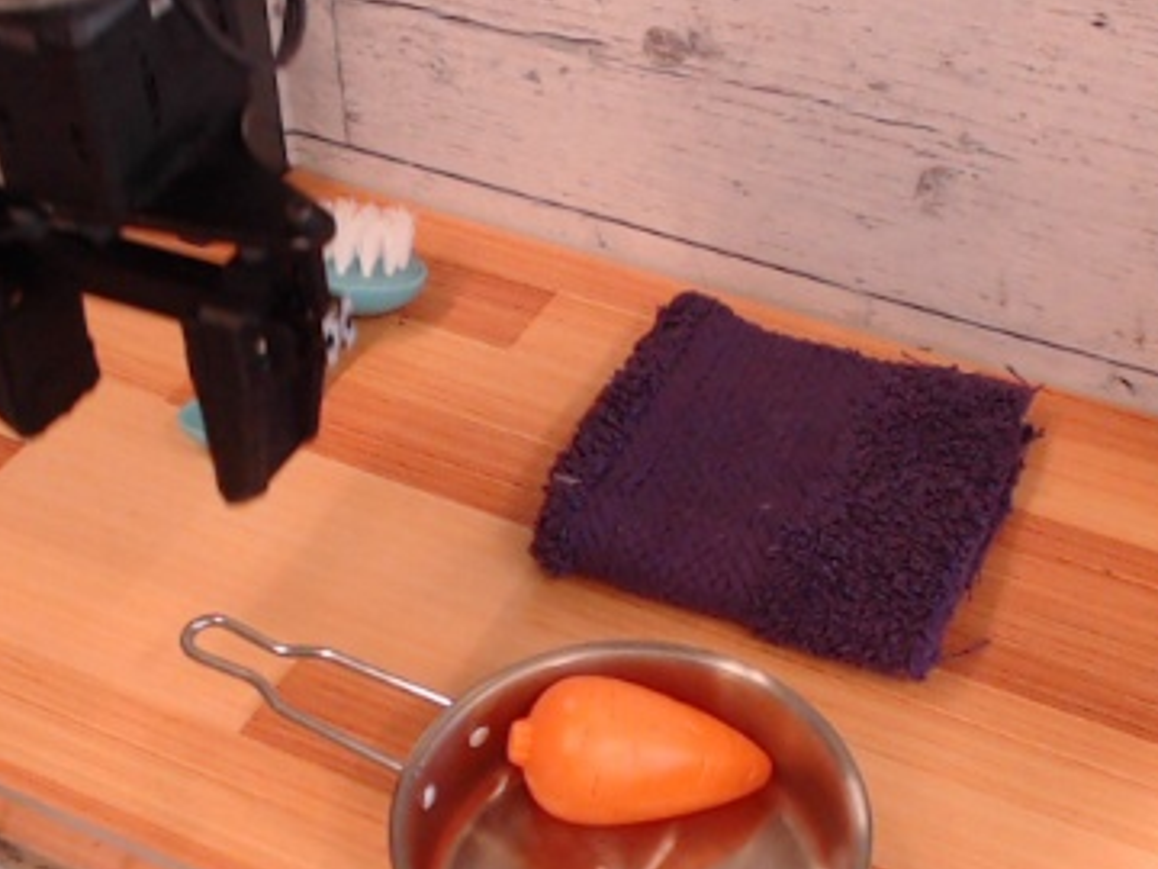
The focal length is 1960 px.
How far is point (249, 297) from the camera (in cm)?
36.8
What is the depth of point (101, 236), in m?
0.393
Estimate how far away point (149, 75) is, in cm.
36.1
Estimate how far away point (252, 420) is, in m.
0.382
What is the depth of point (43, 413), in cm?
42.6
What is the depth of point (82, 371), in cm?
43.5
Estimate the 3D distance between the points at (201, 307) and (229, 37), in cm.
5.4
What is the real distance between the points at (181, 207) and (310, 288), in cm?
2.8
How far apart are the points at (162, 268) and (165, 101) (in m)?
0.033
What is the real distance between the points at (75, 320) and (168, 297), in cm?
5.4
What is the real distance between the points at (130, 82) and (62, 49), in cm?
1.6
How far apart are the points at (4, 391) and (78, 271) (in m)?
0.038
